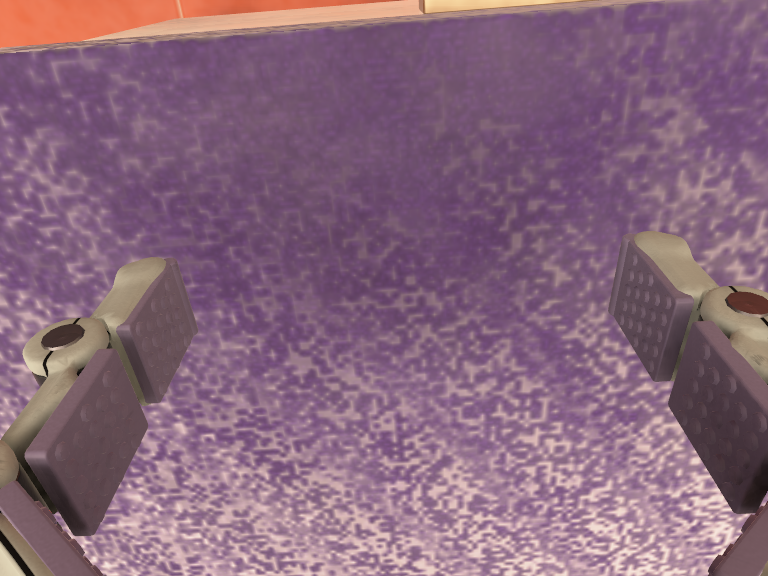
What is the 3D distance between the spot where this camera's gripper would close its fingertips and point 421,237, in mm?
46

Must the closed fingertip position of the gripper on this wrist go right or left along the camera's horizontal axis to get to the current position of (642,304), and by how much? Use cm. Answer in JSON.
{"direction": "right", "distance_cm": 5.4}

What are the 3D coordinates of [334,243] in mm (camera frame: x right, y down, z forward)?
(-16, -15, 184)

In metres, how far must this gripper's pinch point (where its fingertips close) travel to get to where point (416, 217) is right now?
0.04

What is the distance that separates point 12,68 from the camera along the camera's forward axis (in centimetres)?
15.6

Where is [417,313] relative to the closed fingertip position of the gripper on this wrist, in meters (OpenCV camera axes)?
(0.008, 0.010, 0.058)

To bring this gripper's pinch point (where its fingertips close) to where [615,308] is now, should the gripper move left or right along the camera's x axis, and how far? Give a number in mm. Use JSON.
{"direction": "right", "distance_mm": 54}

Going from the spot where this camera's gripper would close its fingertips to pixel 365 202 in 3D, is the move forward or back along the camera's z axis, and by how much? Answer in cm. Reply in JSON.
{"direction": "forward", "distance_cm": 3.7}

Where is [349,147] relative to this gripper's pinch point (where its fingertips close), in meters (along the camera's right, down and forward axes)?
(-0.014, -0.041, 0.028)

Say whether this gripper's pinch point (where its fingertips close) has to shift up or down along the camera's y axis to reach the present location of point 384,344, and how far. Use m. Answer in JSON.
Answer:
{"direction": "down", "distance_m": 0.022}

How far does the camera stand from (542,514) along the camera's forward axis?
0.25 metres

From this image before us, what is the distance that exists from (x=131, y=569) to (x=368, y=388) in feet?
0.53

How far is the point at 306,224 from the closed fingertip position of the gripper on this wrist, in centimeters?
5.3

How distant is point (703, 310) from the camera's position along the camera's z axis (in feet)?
0.35

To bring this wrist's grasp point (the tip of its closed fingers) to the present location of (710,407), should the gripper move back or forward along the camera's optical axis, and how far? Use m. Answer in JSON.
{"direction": "back", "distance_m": 0.041}

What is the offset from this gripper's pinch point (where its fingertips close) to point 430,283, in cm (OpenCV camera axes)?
(1.2, 0.0, 5.2)

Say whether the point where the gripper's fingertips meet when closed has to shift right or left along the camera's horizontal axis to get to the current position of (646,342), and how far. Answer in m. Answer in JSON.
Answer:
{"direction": "right", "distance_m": 0.054}

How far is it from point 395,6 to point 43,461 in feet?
1.84

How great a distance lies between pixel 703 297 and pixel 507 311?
0.09 m

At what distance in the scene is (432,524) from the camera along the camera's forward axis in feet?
0.83
